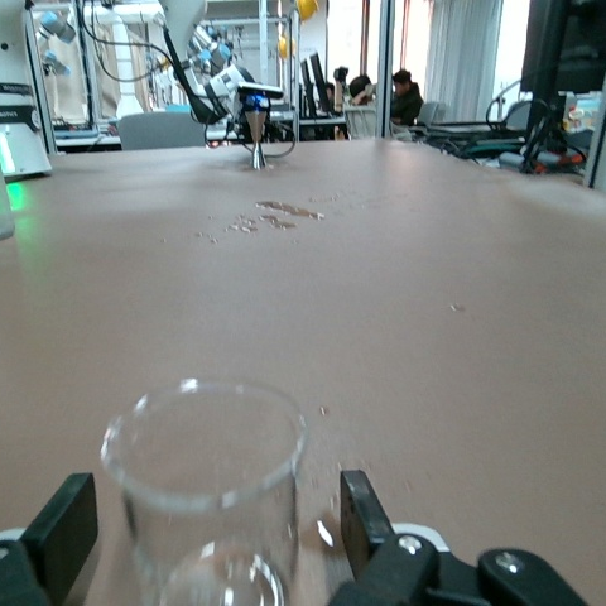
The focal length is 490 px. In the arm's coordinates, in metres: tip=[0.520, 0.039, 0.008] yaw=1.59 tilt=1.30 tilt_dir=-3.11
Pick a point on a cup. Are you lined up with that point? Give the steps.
Cup: at (205, 486)
Where the gripper would land if lowered vertically: (221, 508)
Gap right in the image ≈ -0.007 m
Gap up in the image ≈ 0.018 m
Image right, in the arm's axes = (cos(yaw), sin(yaw)) = (cos(1.59), sin(1.59)) = (-0.019, 1.000)
Image up, in the arm's axes = (-sin(yaw), cos(yaw)) = (-1.000, -0.019)
Move = gap right · image right + gap up · image up = -0.007 · (-0.019, 1.000) + 0.018 · (-1.000, -0.019) = (-0.018, -0.007) m
Target = tip + move = (0.520, 0.039) + (-0.018, -0.007) = (0.502, 0.032) m
Length of the move = √((-0.018)² + (-0.007)²) = 0.019 m
Lined up (within 0.02 m)? 0.019 < 0.02, so yes
